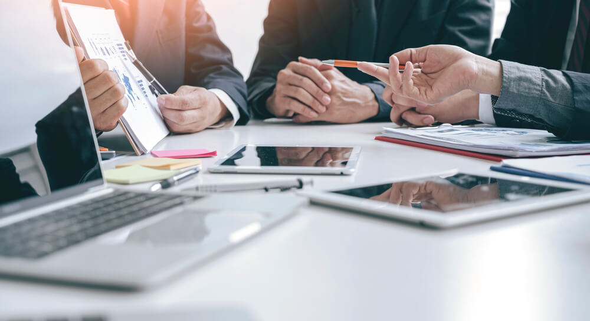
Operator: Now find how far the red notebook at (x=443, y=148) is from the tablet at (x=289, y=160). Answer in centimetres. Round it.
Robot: 25 centimetres
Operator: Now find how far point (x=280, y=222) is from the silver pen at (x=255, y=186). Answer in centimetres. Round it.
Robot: 13 centimetres
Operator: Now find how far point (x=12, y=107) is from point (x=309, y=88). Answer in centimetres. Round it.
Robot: 85 centimetres
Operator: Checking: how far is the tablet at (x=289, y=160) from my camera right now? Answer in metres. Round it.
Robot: 0.89 metres
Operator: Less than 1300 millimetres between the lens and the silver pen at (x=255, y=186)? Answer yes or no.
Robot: yes
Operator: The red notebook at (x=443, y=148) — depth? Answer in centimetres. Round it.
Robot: 98 centimetres
